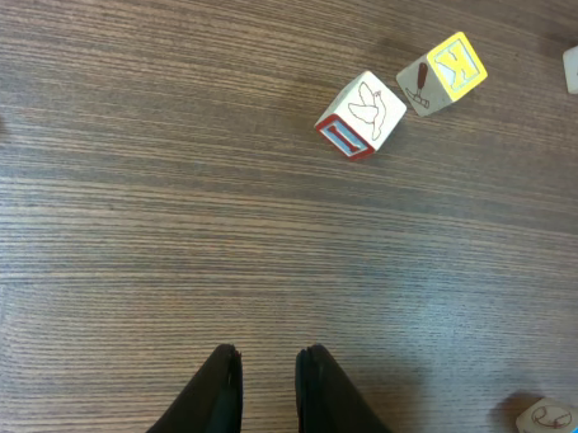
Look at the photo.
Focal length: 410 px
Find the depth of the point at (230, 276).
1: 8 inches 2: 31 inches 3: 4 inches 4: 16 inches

1: 8 inches

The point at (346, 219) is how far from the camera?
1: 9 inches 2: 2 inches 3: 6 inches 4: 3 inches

1: 9 inches

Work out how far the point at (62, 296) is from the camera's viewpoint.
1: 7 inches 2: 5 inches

1: 7 inches

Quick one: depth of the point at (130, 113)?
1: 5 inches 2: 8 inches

2: 8 inches

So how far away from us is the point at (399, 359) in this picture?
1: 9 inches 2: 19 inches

1: 9 inches

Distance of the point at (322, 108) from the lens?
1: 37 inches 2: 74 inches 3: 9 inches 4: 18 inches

3: 9 inches

